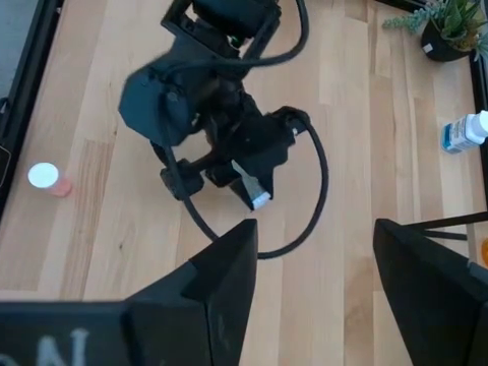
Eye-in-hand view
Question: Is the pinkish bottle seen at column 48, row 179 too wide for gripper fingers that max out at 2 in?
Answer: no

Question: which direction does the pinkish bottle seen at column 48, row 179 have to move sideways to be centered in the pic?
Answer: right

